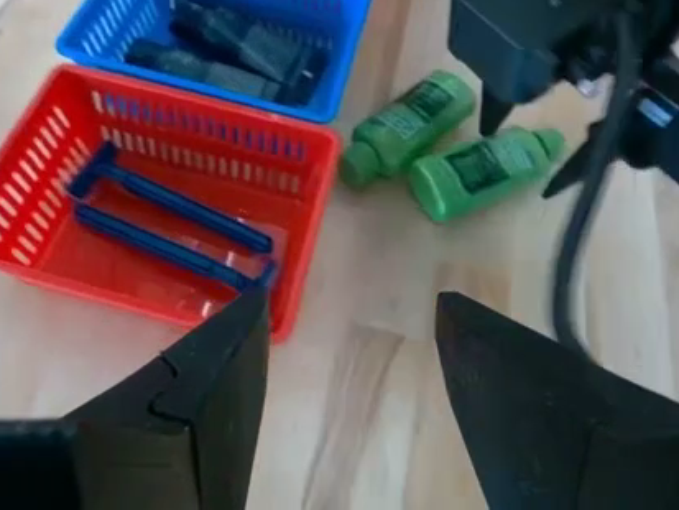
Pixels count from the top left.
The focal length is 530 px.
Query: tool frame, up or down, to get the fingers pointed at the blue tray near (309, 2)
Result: up
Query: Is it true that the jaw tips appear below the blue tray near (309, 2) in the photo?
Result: yes
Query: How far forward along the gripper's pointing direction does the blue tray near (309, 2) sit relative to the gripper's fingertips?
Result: 0.276 m
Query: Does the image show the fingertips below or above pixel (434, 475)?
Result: above
